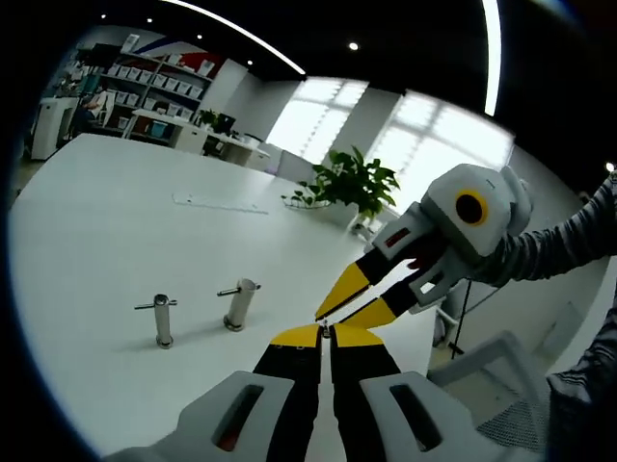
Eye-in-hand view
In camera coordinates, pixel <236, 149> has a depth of 318.2 centimetres.
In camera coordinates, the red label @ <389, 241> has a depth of 15.7 centimetres.
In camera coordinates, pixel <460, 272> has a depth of 13.9 centimetres.
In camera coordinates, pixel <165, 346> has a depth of 12.9 centimetres.
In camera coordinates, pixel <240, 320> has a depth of 20.0 centimetres.
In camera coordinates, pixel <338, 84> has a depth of 316.8 centimetres.
